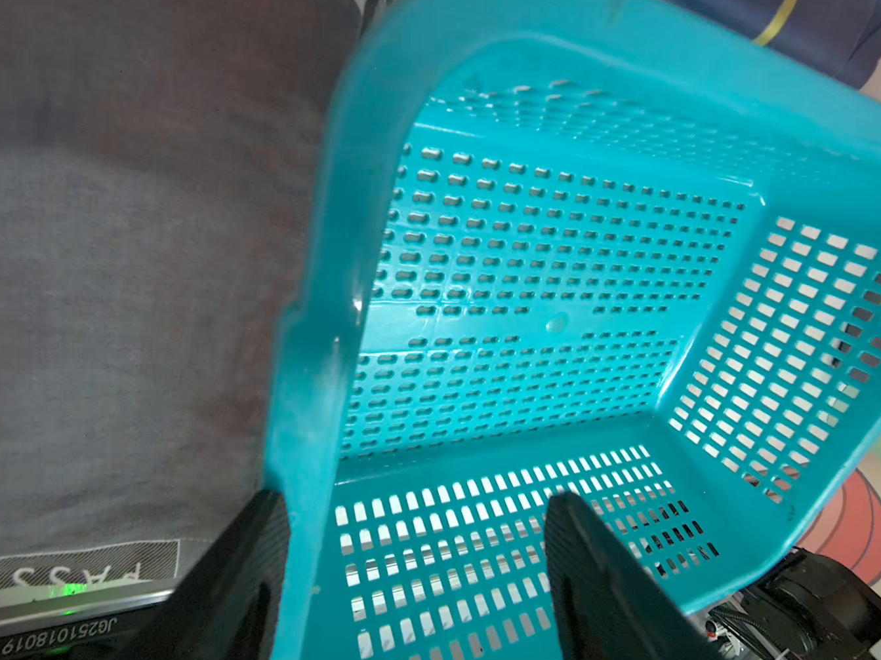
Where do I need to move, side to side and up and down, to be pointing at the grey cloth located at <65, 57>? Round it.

left 9 centimetres, up 8 centimetres

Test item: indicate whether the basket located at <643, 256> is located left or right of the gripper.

right

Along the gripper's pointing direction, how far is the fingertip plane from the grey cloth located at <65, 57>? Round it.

6 centimetres

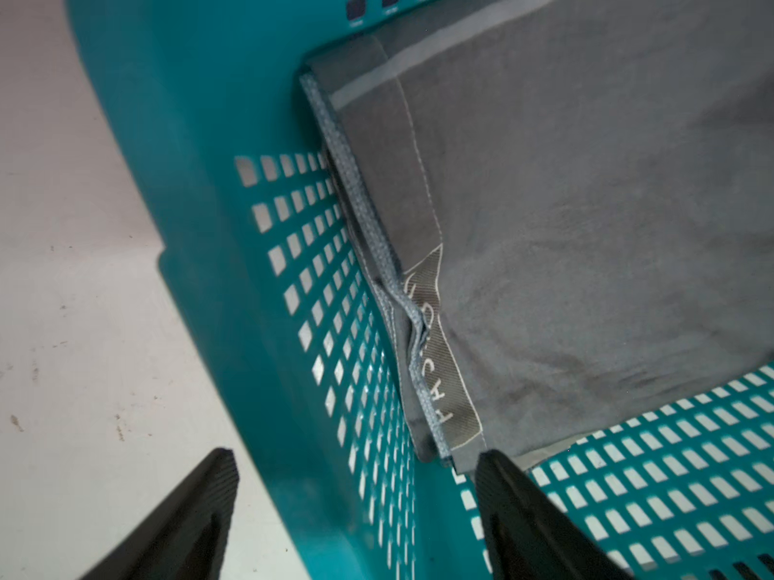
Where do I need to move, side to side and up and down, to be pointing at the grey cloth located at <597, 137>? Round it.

right 11 centimetres, up 8 centimetres

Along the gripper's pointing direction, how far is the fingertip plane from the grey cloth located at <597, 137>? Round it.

9 centimetres

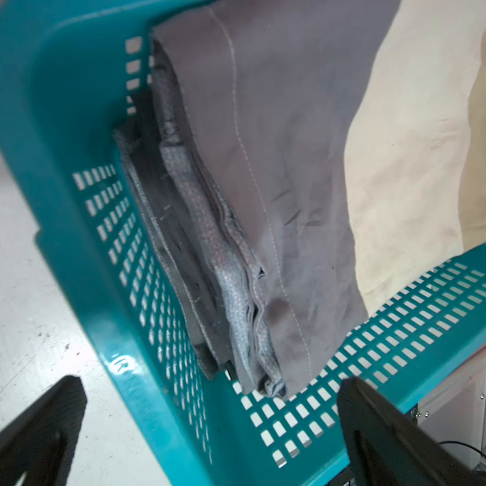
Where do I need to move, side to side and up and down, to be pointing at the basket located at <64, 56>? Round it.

left 4 centimetres, up 10 centimetres

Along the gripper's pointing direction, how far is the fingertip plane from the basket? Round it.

4 centimetres

